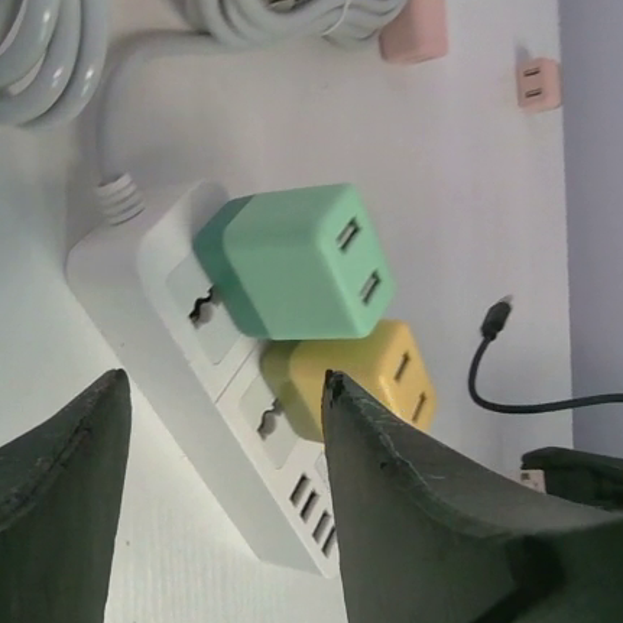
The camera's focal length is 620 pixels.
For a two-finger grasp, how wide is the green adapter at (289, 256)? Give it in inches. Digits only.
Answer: 2.0
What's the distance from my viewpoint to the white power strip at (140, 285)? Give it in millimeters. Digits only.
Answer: 171
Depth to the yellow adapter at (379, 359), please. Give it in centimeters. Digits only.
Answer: 18.3
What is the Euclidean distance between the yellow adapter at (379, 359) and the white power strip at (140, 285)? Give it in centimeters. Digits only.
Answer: 7.3
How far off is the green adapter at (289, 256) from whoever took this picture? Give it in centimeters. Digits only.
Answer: 16.3
